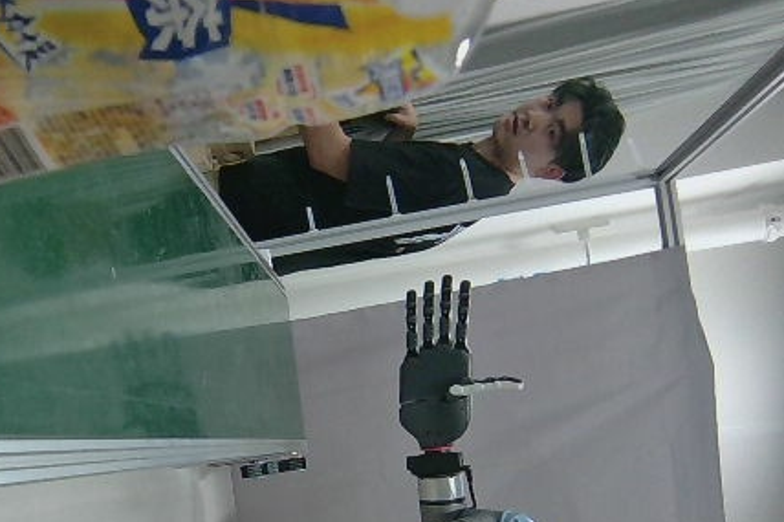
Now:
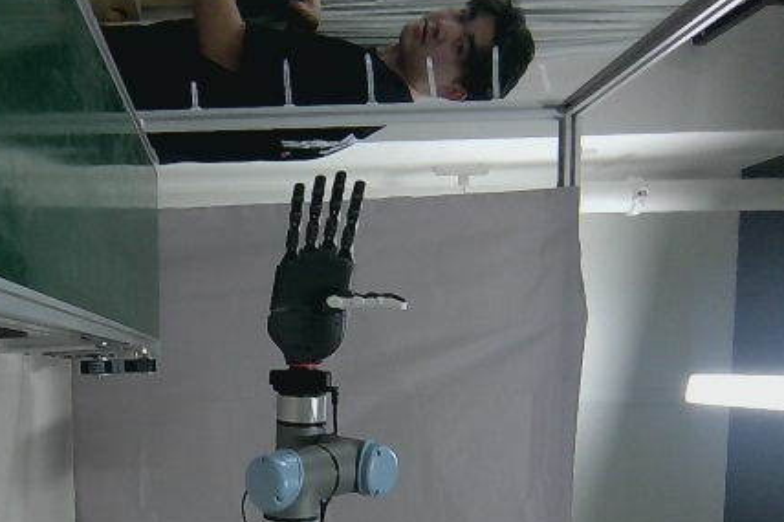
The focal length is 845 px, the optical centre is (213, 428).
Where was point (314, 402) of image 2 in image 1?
[451, 481]
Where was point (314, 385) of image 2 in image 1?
[448, 466]
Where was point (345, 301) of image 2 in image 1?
[466, 388]
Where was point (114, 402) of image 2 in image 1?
[271, 496]
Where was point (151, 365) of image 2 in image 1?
[301, 463]
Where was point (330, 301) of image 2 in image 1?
[453, 389]
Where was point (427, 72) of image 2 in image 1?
[520, 163]
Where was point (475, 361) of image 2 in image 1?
[607, 421]
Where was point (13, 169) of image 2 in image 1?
[193, 357]
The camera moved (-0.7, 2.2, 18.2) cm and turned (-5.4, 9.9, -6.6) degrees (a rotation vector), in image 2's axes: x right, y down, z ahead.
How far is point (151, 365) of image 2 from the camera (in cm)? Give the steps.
Match in image 1: (301, 463)
Lens distortion: small
With the camera's turn undone = (301, 463) rotated by (5.4, -9.9, 6.6) degrees = (155, 385)
Disparity in y = 385 - 365 = 20 px
Pixels from centre = 385 - 428 = -43 px
Depth = (focal length × move down - pixels from centre × move ahead) / disparity = (845 × 2.2 - (-43) × 18.2) / 20 = (1859 - (-782.6)) / 20 = 2641.6 / 20 = 132.1 cm
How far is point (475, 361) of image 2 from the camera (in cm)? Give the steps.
Match in image 1: (607, 421)
Lens distortion: small
With the camera's turn undone = (607, 421) rotated by (5.4, -9.9, 6.6) degrees = (445, 379)
Disparity in x = 445 - 475 = -30 px
Pixels from centre = 445 - 213 = 232 px
Depth = (focal length × move right - pixels from centre × move ahead) / disparity = (845 × (-0.7) - 232 × 18.2) / (-30) = (-591.5 - 4222.4) / (-30) = -4813.9 / (-30) = 160.5 cm
